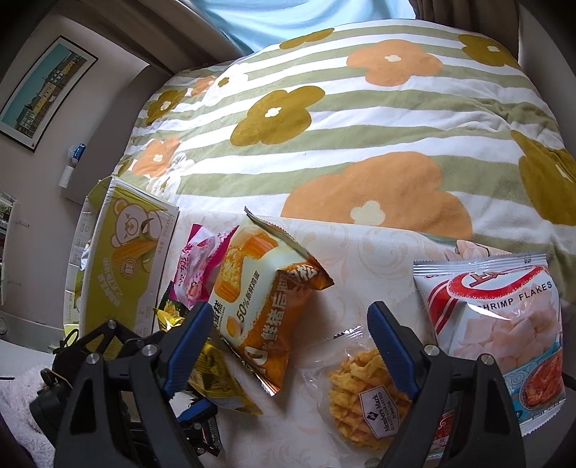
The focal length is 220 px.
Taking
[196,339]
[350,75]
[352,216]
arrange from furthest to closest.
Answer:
[350,75]
[352,216]
[196,339]

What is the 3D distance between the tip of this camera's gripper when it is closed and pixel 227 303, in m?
0.054

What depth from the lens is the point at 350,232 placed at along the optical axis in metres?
0.178

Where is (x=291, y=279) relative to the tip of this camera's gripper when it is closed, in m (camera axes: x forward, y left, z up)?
(0.006, -0.001, 0.016)

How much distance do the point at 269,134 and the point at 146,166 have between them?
652 millimetres

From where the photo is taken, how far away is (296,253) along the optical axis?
0.488 ft

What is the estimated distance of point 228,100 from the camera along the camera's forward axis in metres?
0.732

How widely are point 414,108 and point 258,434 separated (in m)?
0.628

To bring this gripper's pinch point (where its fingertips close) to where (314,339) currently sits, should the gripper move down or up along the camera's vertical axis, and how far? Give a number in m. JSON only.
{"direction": "down", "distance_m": 0.039}

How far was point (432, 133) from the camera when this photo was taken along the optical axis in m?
0.325

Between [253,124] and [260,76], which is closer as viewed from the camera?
[253,124]

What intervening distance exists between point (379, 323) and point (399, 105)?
0.511 m

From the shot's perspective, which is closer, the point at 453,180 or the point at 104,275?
the point at 104,275

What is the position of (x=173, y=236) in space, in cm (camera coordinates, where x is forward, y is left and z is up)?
(30.2, 17.3, 1.4)

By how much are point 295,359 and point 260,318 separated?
0.204 ft

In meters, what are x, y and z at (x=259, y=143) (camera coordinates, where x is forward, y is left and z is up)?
(0.550, 0.078, 0.276)

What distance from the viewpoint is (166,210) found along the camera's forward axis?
0.290 metres

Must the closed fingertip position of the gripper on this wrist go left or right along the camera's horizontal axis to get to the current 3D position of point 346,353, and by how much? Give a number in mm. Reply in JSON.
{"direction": "right", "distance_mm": 42}

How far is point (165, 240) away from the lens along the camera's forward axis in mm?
294

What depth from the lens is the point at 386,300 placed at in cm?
14.9

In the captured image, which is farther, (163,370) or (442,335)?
(442,335)

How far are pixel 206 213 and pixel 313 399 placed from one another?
0.248 metres

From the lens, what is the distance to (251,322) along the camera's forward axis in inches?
5.54

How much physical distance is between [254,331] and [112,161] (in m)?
1.477

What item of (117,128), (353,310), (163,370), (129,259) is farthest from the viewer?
(117,128)

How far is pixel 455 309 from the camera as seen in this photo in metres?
0.090

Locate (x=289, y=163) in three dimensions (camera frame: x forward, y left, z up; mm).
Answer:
(469, -3, 183)
